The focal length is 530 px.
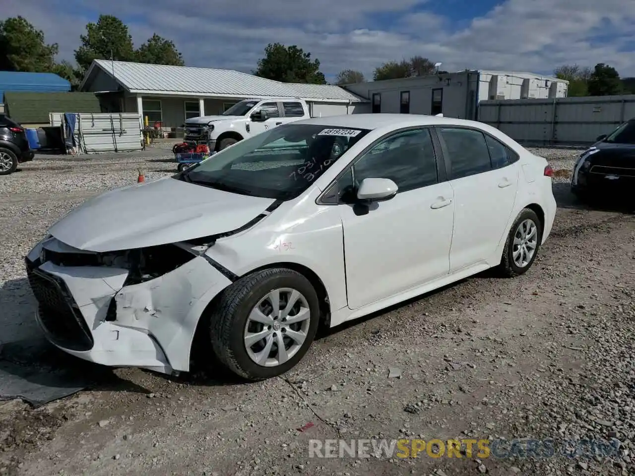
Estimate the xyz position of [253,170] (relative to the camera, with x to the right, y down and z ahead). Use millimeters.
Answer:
(-509, -537, 4219)

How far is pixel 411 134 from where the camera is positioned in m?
4.38

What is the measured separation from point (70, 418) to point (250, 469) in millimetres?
1168

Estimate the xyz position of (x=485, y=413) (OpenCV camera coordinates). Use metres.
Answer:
(0.98, 1.03, 3.10)

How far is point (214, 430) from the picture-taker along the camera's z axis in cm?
294

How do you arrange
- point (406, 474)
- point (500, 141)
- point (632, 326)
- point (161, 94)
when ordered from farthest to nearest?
1. point (161, 94)
2. point (500, 141)
3. point (632, 326)
4. point (406, 474)

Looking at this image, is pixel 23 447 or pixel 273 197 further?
pixel 273 197

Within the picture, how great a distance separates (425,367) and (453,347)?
41 cm

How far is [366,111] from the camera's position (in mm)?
38750

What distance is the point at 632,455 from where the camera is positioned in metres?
2.71

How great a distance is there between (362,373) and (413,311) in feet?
3.94

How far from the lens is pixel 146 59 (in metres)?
67.5

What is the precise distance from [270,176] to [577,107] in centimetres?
2674

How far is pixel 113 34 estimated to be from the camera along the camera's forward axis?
204ft

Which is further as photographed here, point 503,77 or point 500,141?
point 503,77

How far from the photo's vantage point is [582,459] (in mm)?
2686

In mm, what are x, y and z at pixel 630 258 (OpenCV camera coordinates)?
(3667, 241, 6184)

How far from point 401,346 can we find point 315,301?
0.83 metres

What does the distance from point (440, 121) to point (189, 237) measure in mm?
2623

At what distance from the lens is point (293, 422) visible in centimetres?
301

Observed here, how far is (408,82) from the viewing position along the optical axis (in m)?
34.9

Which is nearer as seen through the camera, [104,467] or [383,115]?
[104,467]

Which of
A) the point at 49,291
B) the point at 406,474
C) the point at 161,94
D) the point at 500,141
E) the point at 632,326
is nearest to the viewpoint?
the point at 406,474
